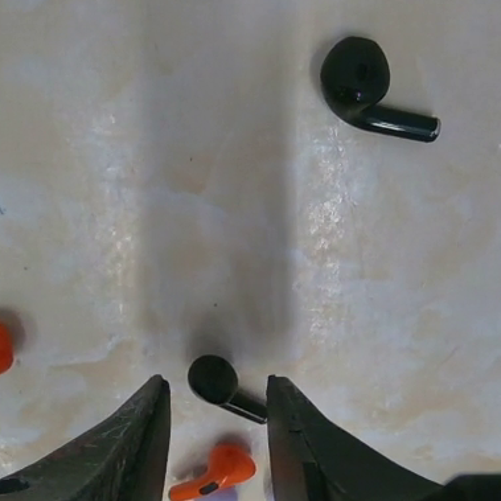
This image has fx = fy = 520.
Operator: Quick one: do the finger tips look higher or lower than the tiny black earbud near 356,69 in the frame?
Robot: lower
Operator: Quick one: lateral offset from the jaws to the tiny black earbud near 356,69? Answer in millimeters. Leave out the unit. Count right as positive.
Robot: +32
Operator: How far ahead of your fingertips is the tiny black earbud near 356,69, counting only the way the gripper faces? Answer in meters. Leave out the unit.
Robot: 0.037
